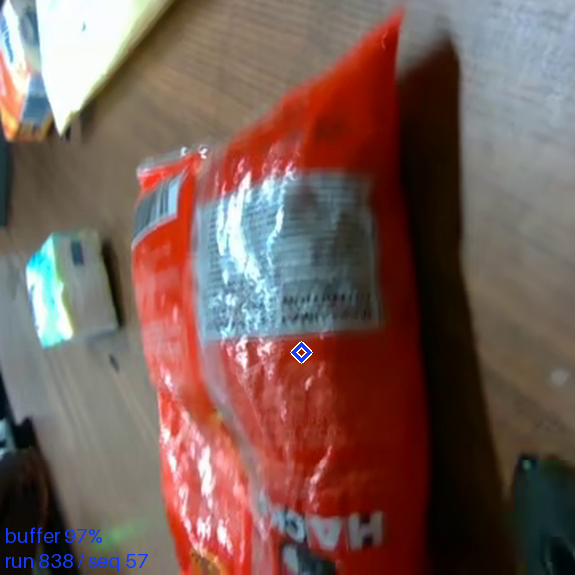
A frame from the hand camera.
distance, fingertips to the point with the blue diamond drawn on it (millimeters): 23
